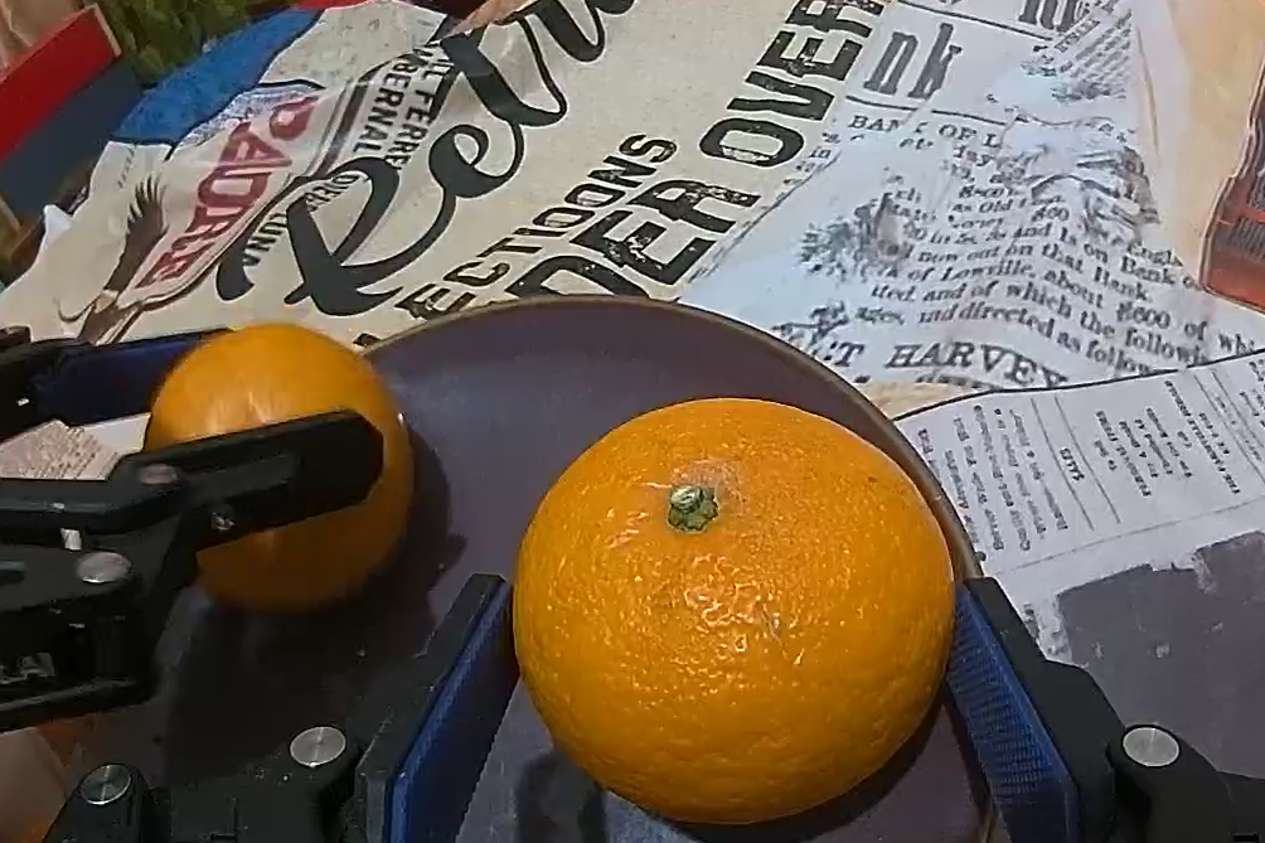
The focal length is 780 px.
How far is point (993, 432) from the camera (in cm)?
16.9
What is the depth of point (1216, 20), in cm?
30.3
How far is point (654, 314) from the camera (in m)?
0.184
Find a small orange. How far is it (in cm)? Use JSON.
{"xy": [732, 597], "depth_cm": 9.1}
